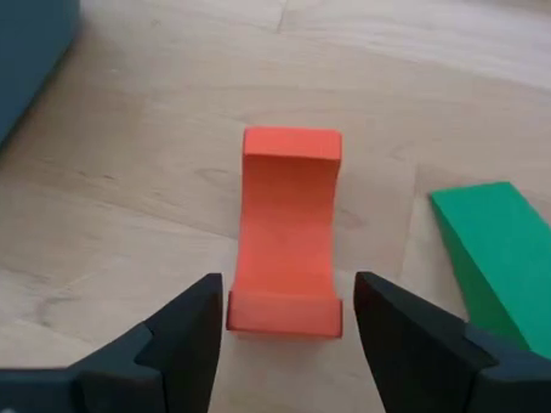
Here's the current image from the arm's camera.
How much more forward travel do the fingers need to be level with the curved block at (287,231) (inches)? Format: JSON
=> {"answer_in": 0.7}
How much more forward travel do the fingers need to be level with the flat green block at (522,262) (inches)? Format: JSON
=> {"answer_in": 0.3}
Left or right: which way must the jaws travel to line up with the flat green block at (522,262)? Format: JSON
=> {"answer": "right"}
